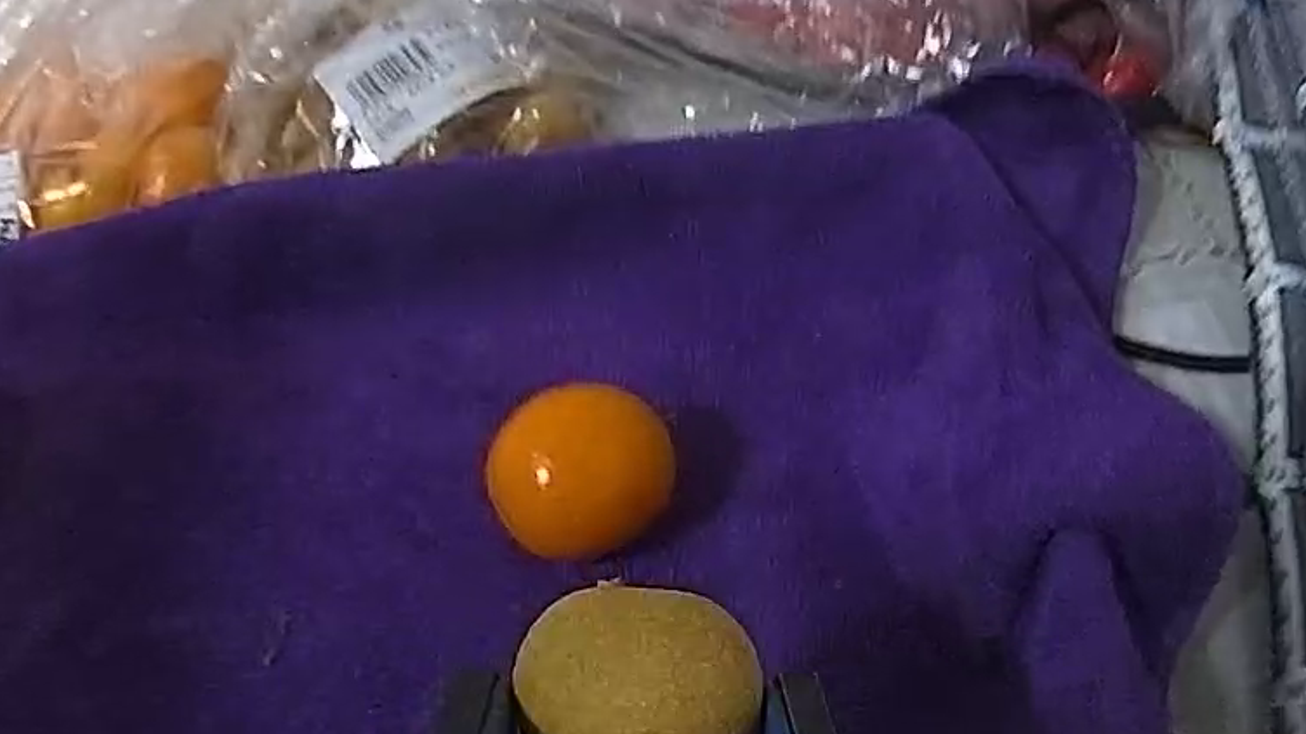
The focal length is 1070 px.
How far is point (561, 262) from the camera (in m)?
0.237
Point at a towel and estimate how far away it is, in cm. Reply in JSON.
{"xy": [59, 719], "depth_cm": 19.0}
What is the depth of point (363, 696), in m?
0.186
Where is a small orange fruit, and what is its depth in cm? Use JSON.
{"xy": [580, 460], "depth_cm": 18.3}
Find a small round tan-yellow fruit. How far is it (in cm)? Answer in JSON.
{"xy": [638, 688], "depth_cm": 11.2}
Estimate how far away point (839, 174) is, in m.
0.220
